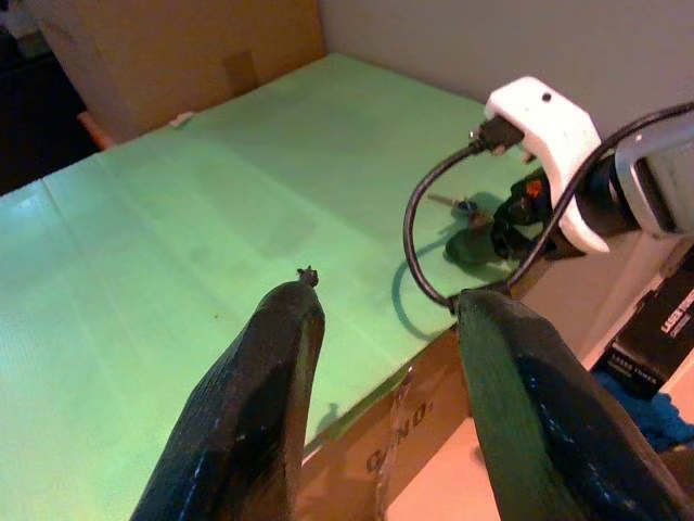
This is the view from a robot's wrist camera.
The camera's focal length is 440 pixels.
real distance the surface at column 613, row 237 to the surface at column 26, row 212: 548 mm
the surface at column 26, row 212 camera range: 470 mm
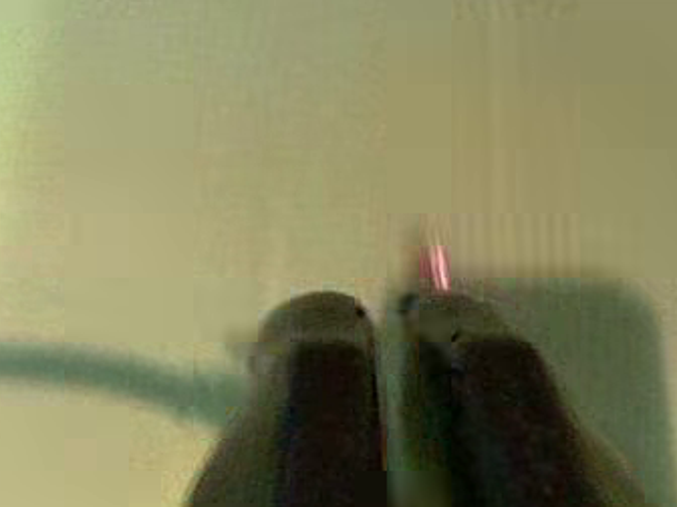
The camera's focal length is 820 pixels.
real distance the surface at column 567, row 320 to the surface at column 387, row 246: 32 mm
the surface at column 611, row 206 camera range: 145 mm
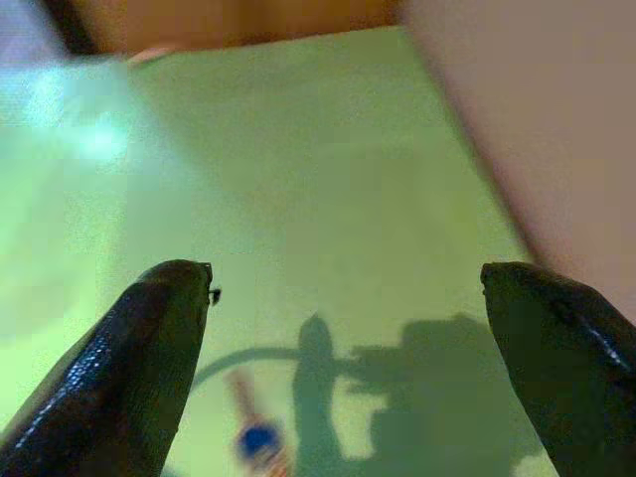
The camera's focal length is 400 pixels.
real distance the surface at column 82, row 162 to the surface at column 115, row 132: 39 mm
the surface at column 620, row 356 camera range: 61 mm
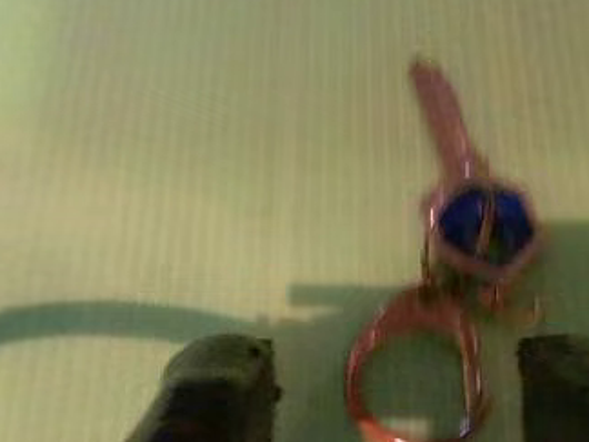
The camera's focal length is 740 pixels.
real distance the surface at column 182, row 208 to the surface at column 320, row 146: 27 mm
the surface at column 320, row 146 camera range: 136 mm
